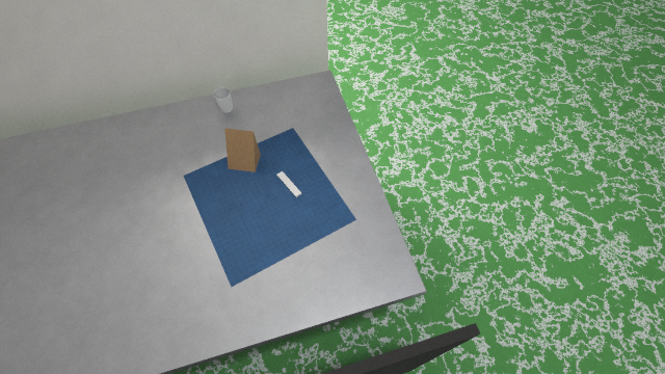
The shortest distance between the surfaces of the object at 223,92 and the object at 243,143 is 0.165 m.
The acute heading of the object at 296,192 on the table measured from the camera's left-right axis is 51°.
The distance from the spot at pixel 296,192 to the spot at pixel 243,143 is 0.207 m.
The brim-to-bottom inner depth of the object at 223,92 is 0.067 m.
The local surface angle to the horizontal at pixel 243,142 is 60°.
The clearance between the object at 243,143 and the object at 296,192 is 0.068 m.
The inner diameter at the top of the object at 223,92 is 0.051 m.
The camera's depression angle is 58°.
